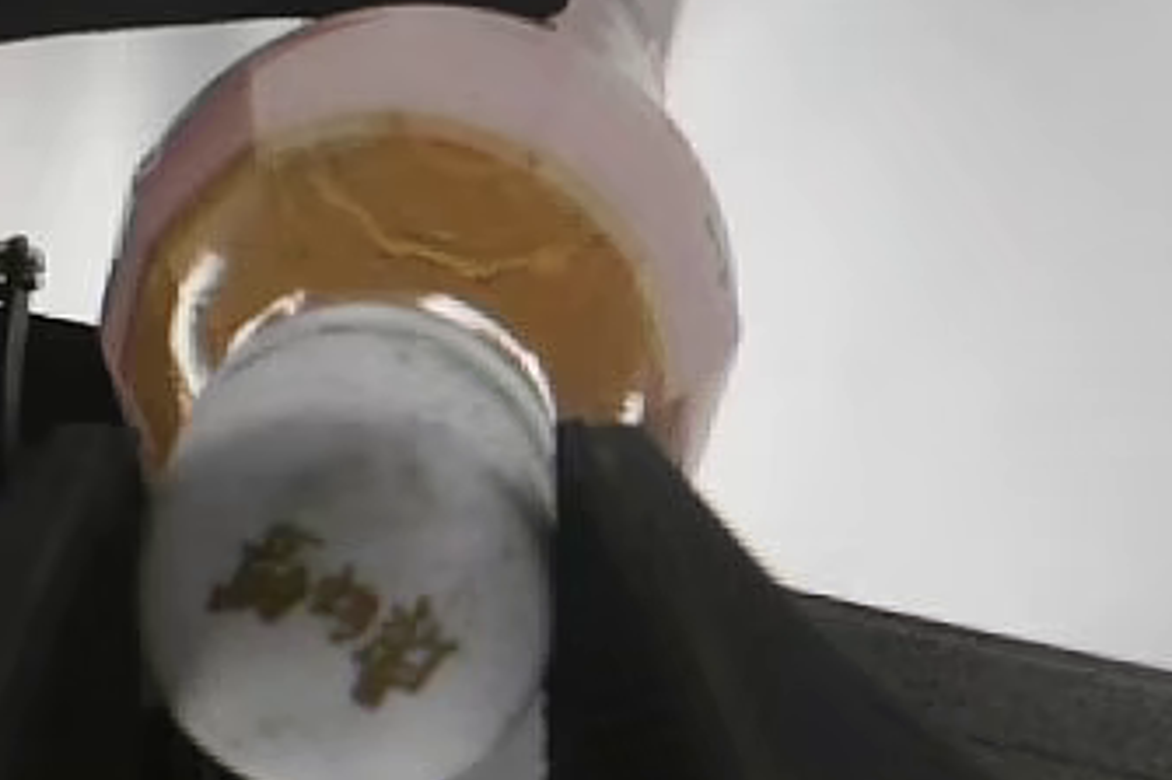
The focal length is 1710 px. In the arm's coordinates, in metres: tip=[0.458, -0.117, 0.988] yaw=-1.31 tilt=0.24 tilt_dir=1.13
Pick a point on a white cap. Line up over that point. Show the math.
White cap: pixel (355, 494)
Spot straight below the gripper: (352, 553)
Error right in the image ~ 0.001 m
Error up in the image ~ 0.008 m
Image right, in the arm's axes = (cos(yaw), sin(yaw)) = (cos(-1.31), sin(-1.31)) = (0.258, -0.966)
Image up, in the arm's axes = (-sin(yaw), cos(yaw)) = (0.966, 0.258)
Move = error right * image right + error up * image up = 0.001 * (0.258, -0.966) + 0.008 * (0.966, 0.258) = (0.008, 0.001) m
Goal = tip + move = (0.458, -0.117) + (0.008, 0.001) = (0.466, -0.116) m
Length of the move = sqrt(0.008**2 + 0.001**2) = 0.008 m
Lined up to begin with (within 0.02 m)? 0.008 < 0.02, so yes
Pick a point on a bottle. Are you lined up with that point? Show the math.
Bottle: pixel (425, 239)
Spot straight below the gripper: (352, 553)
Error right in the image ~ 0.000 m
Error up in the image ~ 0.013 m
Image right, in the arm's axes = (cos(yaw), sin(yaw)) = (cos(-1.31), sin(-1.31)) = (0.258, -0.966)
Image up, in the arm's axes = (-sin(yaw), cos(yaw)) = (0.966, 0.258)
Move = error right * image right + error up * image up = 0.000 * (0.258, -0.966) + 0.013 * (0.966, 0.258) = (0.013, 0.003) m
Goal = tip + move = (0.458, -0.117) + (0.013, 0.003) = (0.471, -0.114) m
Length of the move = sqrt(0.013**2 + 0.003**2) = 0.013 m
Lined up (within 0.02 m)? 0.013 < 0.02, so yes
